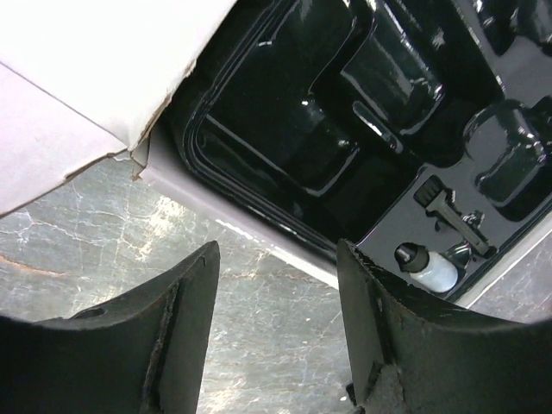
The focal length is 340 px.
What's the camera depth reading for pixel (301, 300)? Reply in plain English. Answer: From the lens, pixel (301, 300) is about 0.250 meters away.
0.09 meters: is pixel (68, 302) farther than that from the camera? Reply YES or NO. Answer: YES
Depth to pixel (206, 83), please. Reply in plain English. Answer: Measured from the camera, pixel (206, 83) is 0.108 meters away.
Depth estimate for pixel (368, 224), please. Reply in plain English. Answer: The z-distance from the camera to pixel (368, 224) is 0.170 meters.
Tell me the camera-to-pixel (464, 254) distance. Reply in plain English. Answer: Along the camera's viewing axis, pixel (464, 254) is 0.200 meters out.
